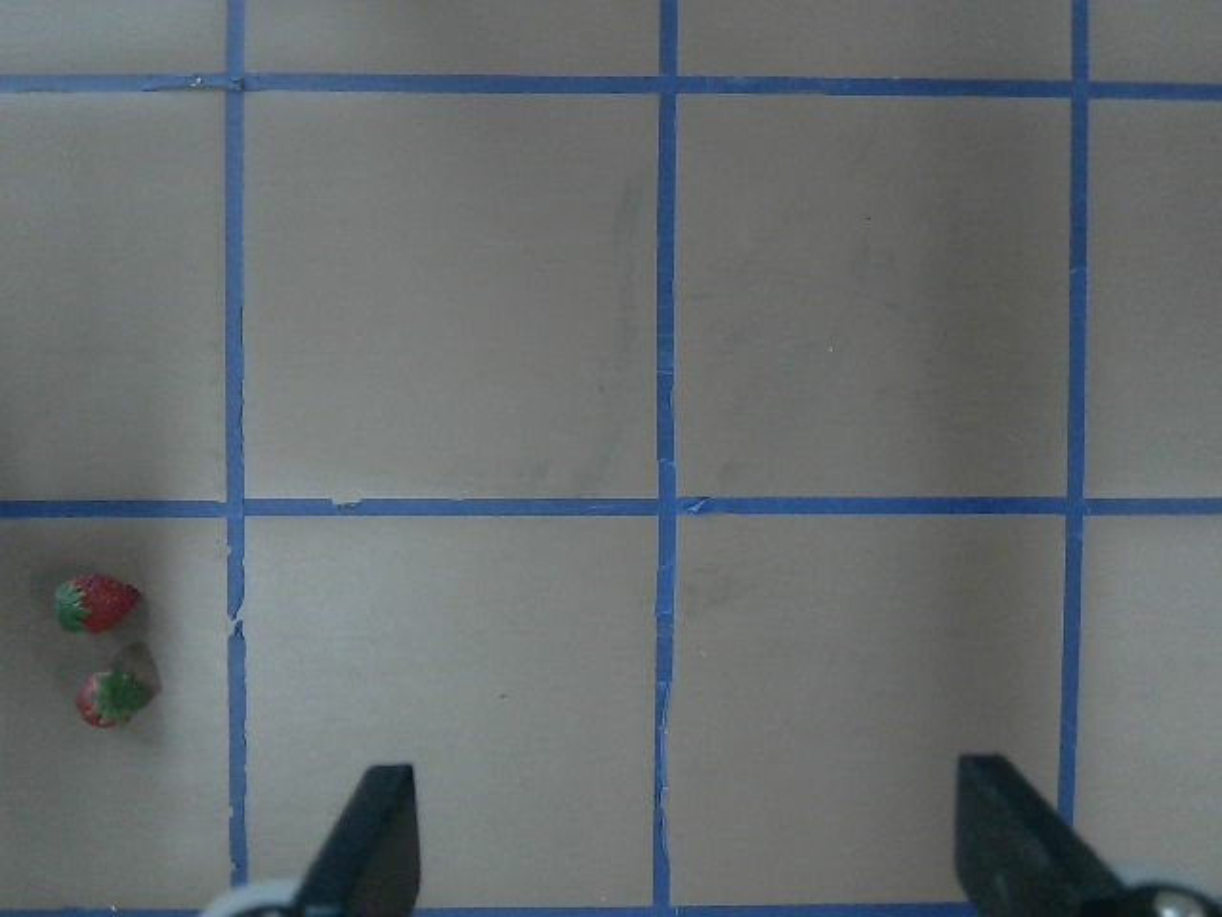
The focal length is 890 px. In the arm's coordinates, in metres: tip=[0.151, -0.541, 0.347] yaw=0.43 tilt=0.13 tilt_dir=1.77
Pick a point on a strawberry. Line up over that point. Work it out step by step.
Strawberry: at (90, 602)
Going straight down, the gripper lands at: (623, 579)
Error right in the picture ≈ -0.288 m
Error up in the picture ≈ -0.004 m
Picture right, in the arm's axes = (cos(yaw), sin(yaw)) = (cos(0.43), sin(0.43)) = (0.909, 0.417)
Picture up, in the arm's axes = (-sin(yaw), cos(yaw)) = (-0.417, 0.909)
Move = error right × picture right + error up × picture up = -0.288 × (0.909, 0.417) + (-0.004) × (-0.417, 0.909) = (-0.260, -0.124) m
Target = tip + move = (0.151, -0.541) + (-0.260, -0.124) = (-0.109, -0.665) m
Distance to move = √((-0.260)² + (-0.124)²) = 0.288 m
Lined up to begin with (within 0.02 m)? 0.288 ≥ 0.02, so no
